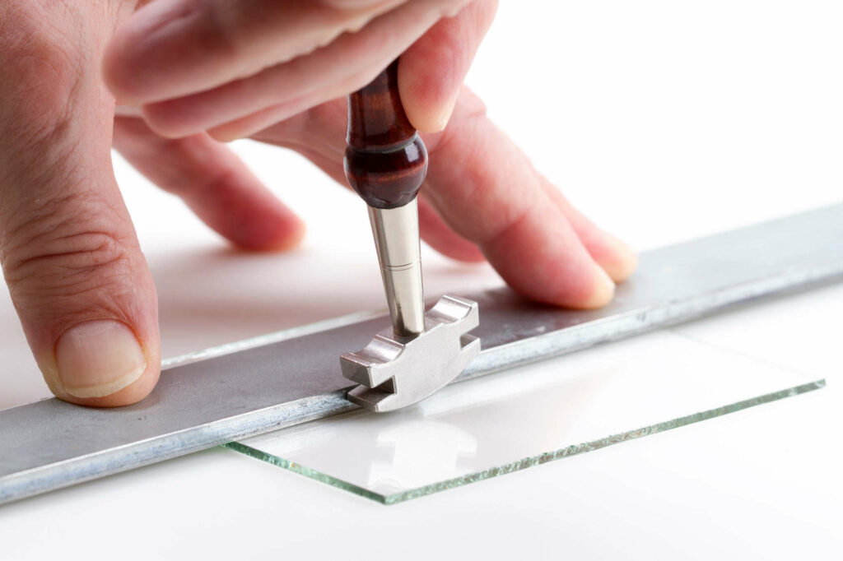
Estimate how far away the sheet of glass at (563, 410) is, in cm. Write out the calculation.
Opposite edges: (230, 447), (822, 380)
Real size ≈ 11.0 cm
Size in the image = sqrt((822 - 230)^2 + (447 - 380)^2) = 596 px
Focal length ≈ 2260 px
Depth = focal length * real size / size in the image = 2260 * 11.0 / 596 = 41.7 cm
